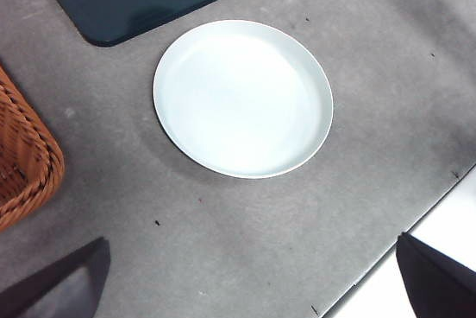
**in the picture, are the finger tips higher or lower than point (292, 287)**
higher

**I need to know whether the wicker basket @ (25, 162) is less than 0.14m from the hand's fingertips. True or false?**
false

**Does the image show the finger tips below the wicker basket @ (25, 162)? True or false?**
true

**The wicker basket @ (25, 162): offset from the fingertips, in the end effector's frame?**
left: 0.190m; down: 0.050m; forward: 0.195m

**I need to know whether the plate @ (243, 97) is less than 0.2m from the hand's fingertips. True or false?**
false

